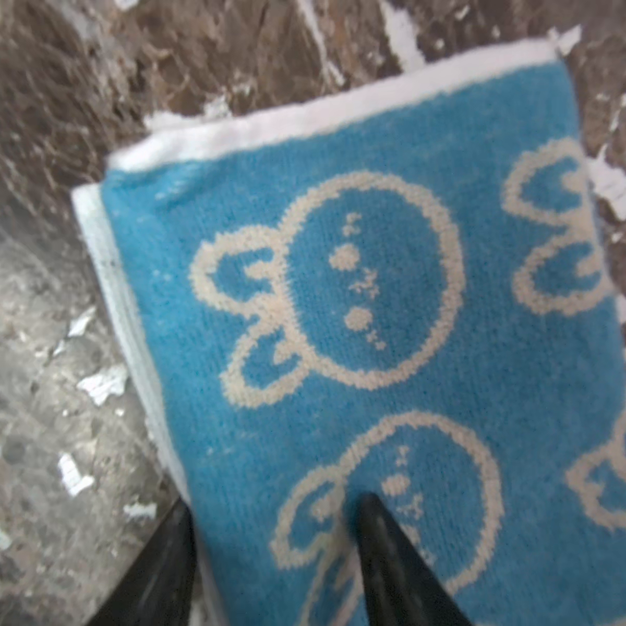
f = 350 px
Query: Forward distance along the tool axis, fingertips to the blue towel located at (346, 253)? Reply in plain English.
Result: Depth-wise, along the approach, the blue towel located at (346, 253) lies in front of the fingers by 2.3 cm.
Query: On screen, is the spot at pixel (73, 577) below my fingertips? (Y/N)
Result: Y.
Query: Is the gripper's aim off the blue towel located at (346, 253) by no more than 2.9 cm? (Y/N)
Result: N
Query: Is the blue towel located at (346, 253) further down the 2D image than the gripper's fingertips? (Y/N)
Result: N.
